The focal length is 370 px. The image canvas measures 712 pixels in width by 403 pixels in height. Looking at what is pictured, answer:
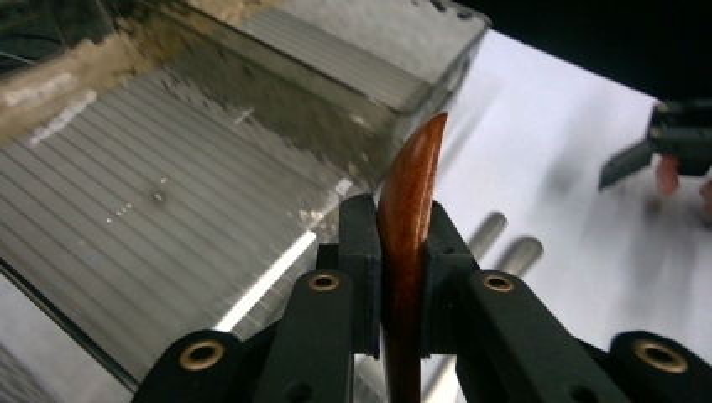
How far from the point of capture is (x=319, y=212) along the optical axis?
0.824ft

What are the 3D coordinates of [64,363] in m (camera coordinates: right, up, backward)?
(-0.141, -0.079, -0.175)

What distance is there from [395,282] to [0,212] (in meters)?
0.26

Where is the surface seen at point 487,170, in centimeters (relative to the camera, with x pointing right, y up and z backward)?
(10.8, 2.5, -29.9)

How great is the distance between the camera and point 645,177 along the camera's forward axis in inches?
12.62

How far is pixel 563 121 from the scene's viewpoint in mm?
350

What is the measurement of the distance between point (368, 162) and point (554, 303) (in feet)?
0.50

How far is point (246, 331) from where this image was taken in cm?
19.8

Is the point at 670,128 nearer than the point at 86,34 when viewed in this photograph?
Yes

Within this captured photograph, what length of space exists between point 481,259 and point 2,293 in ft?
0.90

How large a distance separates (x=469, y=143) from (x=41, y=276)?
1.012 ft

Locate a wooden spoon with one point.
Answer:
(410, 209)

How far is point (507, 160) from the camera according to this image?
30.9 centimetres

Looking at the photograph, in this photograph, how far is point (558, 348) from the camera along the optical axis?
0.05 metres

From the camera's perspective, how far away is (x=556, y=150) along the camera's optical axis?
0.33 metres

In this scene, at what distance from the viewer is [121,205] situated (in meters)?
0.23

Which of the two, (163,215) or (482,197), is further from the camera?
(482,197)
